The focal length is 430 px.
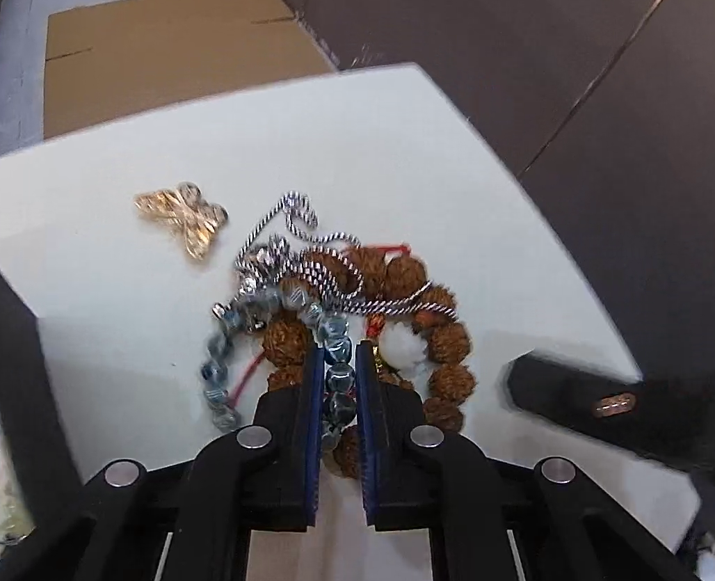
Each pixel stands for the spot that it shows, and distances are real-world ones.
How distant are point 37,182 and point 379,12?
81.9cm

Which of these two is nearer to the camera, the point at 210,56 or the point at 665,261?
the point at 665,261

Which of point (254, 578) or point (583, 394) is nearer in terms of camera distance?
point (583, 394)

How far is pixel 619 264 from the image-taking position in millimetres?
546

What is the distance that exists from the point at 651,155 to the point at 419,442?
0.560 metres

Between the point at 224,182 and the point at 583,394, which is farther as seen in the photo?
the point at 224,182

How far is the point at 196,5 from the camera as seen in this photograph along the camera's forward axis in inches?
36.47

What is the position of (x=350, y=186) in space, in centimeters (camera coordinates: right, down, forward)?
(-0.4, -5.2, 21.2)

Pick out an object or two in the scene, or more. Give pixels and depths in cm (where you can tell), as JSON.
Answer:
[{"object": "brown seed-bead bracelet", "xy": [446, 344]}, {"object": "silver chain", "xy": [328, 247]}, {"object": "black box", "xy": [8, 316], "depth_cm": 10.3}, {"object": "grey-blue bead bracelet", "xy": [217, 379]}, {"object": "white table", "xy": [113, 316], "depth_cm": 15.0}, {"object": "gold butterfly brooch", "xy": [186, 217], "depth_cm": 17.4}]

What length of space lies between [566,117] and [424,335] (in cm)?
52.4

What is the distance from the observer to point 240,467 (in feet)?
0.241

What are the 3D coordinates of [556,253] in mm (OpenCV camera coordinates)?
(118, -20, 234)

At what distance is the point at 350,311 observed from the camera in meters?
0.171

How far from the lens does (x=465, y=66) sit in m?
0.645

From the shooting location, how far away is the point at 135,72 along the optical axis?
0.767m

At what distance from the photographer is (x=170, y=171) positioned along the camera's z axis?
185 millimetres

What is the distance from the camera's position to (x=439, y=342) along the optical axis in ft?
0.574

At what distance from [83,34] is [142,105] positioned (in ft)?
1.199
